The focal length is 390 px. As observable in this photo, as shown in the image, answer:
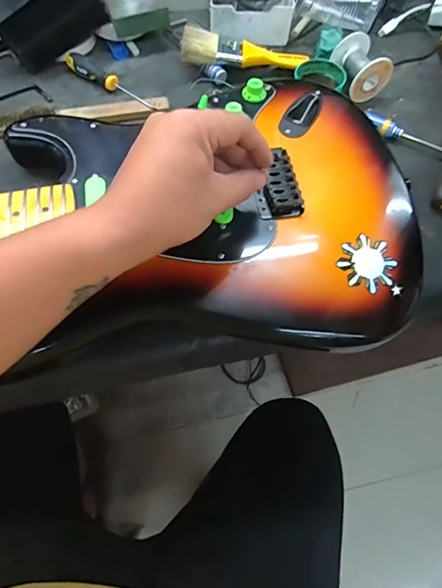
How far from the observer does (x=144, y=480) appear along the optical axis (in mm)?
969

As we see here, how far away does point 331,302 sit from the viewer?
326 millimetres

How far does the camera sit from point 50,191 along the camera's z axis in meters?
0.356

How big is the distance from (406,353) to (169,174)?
1054 millimetres

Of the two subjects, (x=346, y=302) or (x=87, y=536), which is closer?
(x=346, y=302)

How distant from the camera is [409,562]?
0.721 m

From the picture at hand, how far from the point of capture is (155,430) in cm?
100.1

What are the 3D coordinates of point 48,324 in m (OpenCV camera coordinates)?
(-0.117, 0.021, 0.267)

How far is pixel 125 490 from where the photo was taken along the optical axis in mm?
950

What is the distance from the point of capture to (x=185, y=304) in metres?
0.330

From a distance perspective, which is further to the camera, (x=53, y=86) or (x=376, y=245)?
(x=53, y=86)

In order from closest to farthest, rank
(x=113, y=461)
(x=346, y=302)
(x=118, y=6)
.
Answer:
(x=346, y=302)
(x=118, y=6)
(x=113, y=461)

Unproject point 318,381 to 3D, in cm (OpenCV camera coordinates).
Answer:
(26.2, 23.5, 105.3)

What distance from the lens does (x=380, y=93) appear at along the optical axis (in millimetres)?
501

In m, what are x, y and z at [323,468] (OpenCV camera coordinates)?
(0.141, 0.240, 0.540)

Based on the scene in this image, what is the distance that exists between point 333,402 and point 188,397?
1.278 ft

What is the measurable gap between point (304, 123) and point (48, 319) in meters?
0.322

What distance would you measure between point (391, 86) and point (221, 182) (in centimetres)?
37.6

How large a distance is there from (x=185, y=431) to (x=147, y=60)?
833 millimetres

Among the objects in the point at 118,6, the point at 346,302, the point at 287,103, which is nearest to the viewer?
the point at 346,302

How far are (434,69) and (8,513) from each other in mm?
797

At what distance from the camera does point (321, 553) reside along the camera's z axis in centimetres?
47.8

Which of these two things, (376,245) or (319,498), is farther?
(319,498)
